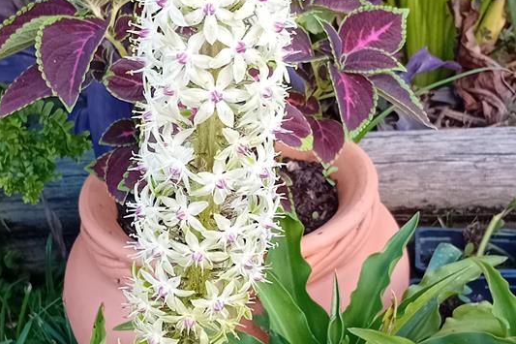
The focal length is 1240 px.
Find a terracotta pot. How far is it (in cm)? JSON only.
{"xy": [319, 249], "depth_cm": 118.4}
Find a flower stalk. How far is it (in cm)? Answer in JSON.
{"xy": [211, 27], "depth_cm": 69.3}
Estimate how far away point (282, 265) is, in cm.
113.2
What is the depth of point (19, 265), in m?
1.690
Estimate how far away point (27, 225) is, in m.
1.659
